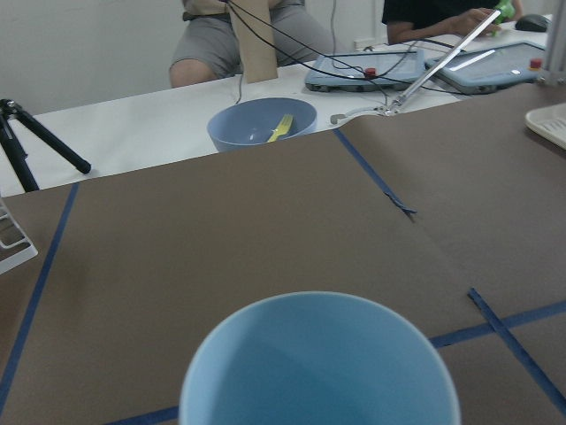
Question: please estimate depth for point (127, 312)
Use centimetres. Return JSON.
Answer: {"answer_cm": 39.5}

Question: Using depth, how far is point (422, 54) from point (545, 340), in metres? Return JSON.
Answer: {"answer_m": 0.933}

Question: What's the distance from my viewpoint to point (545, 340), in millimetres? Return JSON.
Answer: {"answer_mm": 313}

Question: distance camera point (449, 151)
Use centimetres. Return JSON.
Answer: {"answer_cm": 54.7}

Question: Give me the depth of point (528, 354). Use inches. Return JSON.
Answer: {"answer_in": 12.0}

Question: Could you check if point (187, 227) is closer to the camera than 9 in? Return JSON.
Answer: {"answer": false}

